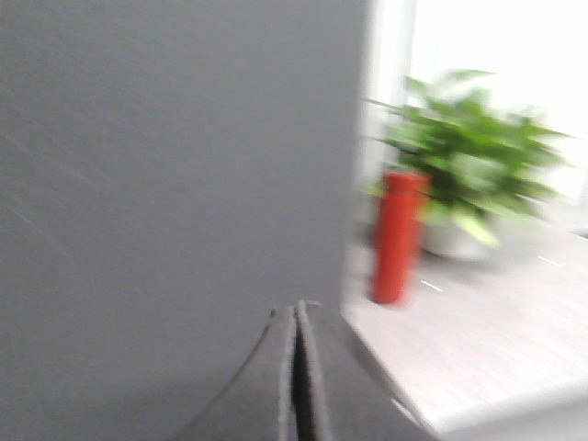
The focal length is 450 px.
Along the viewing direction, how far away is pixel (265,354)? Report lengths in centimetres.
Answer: 8.8 cm
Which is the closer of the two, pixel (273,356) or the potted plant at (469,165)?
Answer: Pixel (273,356)
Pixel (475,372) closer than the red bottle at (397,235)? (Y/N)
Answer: Y
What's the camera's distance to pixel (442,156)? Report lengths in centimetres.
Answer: 83.9 cm
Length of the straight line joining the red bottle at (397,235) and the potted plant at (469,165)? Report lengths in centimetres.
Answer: 20.7 cm
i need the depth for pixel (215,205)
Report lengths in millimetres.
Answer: 351 mm
